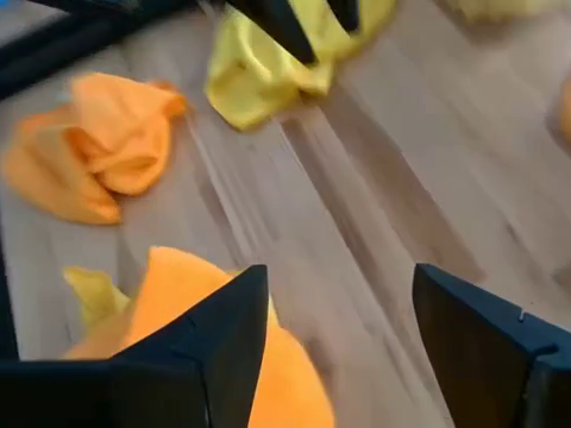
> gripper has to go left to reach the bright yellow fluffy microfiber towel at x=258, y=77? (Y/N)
Y
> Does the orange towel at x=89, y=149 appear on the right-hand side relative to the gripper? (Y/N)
N
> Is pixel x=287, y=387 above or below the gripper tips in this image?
below
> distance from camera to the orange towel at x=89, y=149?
approx. 36.5 centimeters
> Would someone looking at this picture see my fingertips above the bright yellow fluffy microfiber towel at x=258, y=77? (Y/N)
N
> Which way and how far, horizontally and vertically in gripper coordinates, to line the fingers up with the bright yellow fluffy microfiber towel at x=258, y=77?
6.1 centimeters to the left; 4.9 centimeters up
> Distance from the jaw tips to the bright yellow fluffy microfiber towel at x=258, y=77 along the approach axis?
approx. 31.1 centimeters
